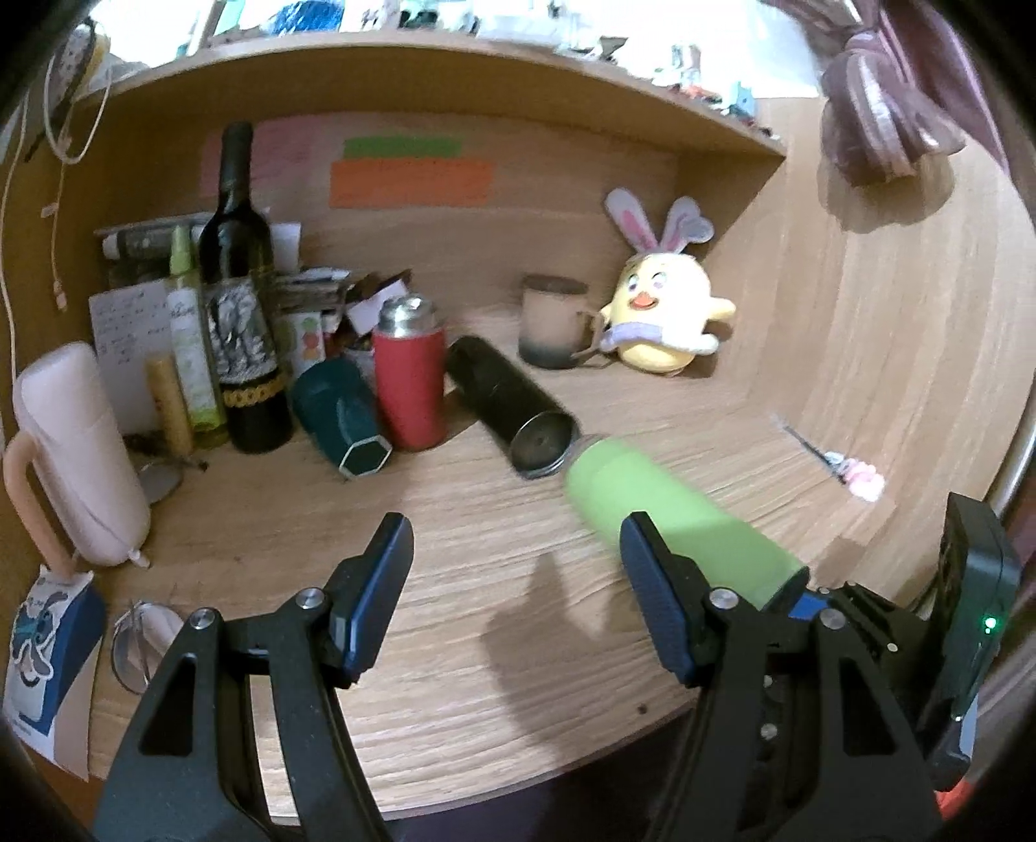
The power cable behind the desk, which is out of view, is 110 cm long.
Prompt: Tell me the width of the red flask at pixel 408,383 in the real world. Report lengths in centimeters. Use a full sentence.
Response: Measured across, the red flask at pixel 408,383 comes to 5.9 cm.

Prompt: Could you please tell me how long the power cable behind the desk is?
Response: 110 cm

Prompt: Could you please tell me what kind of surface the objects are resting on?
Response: A light wood-grain desktop

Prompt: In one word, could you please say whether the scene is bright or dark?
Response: Bright

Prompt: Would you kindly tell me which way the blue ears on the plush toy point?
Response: The ears are white and pink, and point upward.

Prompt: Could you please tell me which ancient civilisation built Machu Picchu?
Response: The Inca civilisation

Prompt: Quick question, how long is the red flask at pixel 408,383 (centimeters)? Use a full sentence.
Response: The longest side of the red flask at pixel 408,383 is approximately 13.6 cm.

